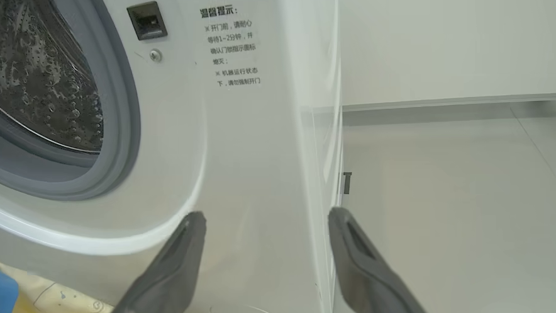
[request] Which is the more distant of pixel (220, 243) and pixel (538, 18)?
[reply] pixel (538, 18)
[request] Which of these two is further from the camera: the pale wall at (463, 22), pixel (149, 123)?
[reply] the pale wall at (463, 22)
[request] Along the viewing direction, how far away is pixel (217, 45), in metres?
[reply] 0.187 meters
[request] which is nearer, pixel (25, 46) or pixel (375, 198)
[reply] pixel (25, 46)
